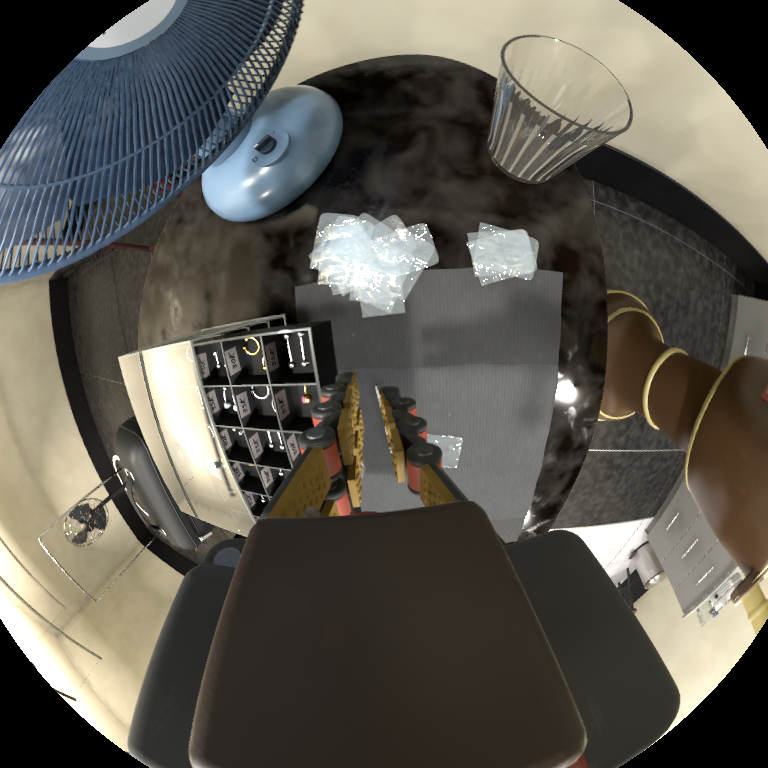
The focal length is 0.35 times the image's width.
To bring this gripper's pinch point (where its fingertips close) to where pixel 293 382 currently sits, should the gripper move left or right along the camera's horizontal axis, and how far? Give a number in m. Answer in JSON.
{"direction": "left", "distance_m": 0.053}

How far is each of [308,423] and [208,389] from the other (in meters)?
0.101

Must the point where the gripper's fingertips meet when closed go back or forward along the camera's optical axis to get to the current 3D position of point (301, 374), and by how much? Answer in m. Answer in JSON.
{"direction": "forward", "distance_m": 0.026}

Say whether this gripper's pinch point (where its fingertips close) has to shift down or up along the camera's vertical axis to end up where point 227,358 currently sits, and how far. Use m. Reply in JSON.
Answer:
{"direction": "up", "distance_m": 0.037}

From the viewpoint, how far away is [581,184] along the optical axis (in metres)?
0.194

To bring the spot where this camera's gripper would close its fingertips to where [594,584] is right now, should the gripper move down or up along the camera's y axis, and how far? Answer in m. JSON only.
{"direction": "down", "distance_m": 0.018}

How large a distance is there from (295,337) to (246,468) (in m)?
0.158

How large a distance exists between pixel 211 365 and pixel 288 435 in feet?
0.323

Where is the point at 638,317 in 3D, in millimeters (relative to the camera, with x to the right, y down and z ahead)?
(891, -233, 631)

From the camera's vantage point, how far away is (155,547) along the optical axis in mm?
2690

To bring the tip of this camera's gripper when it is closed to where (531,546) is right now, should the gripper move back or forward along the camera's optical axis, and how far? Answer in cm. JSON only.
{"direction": "back", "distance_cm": 12.6}

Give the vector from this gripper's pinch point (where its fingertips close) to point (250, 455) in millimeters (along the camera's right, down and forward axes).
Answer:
(-116, 49, 58)

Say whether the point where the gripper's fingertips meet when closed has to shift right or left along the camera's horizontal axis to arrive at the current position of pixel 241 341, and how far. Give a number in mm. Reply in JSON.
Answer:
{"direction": "left", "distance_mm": 108}

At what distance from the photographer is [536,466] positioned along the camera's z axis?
1.067ft

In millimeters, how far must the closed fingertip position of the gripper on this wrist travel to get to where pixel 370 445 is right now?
204

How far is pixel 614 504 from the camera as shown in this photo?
1142 millimetres

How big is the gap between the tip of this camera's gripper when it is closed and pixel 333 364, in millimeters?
50

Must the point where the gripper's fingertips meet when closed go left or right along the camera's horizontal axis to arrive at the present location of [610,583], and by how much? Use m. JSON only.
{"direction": "right", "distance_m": 0.050}

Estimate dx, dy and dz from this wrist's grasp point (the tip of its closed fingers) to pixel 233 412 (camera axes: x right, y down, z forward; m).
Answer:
(-0.133, 0.009, 0.059)

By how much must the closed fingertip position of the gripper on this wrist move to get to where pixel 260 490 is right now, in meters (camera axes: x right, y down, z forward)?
(-0.112, 0.086, 0.063)
